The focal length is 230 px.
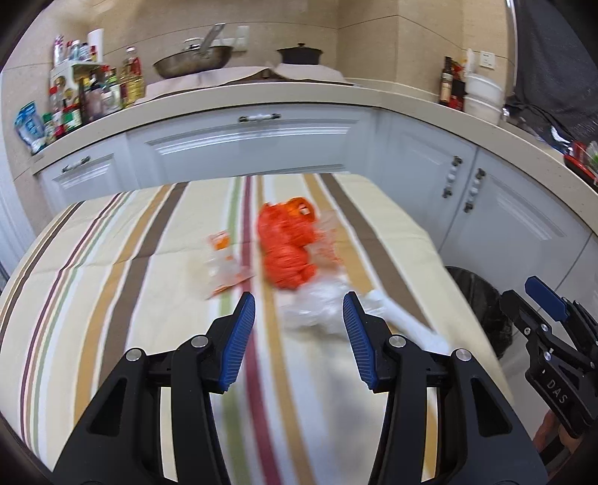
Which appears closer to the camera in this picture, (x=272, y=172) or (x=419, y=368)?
(x=419, y=368)

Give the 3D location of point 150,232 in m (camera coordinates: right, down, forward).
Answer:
(-0.218, -0.014, 0.285)

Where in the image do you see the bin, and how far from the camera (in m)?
(475,298), 0.444 m

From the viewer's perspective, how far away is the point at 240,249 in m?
0.264

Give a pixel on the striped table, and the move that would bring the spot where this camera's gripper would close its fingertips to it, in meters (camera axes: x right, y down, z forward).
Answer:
(112,269), offset (-0.242, 0.001, 0.093)

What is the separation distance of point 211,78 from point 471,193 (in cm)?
77.8

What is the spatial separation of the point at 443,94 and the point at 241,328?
41.45 inches

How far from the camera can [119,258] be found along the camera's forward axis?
0.239m

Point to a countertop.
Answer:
(373,97)

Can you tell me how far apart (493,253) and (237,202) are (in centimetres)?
57.3

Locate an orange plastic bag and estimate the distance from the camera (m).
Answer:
(287, 242), 0.213 m

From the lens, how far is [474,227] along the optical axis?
45.8 cm

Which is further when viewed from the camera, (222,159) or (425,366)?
(222,159)

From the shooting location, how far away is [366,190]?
0.395 meters

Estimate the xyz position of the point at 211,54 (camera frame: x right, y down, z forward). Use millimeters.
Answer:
(-299, -630, 542)

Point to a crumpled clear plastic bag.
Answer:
(317, 302)

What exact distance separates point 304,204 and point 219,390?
228 millimetres

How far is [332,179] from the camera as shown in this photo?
426 millimetres

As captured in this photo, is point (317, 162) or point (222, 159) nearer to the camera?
point (222, 159)

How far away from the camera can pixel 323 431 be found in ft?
0.388

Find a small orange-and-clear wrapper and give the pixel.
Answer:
(224, 261)

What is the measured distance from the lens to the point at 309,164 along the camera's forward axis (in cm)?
73.5

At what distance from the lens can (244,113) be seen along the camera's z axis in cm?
55.9
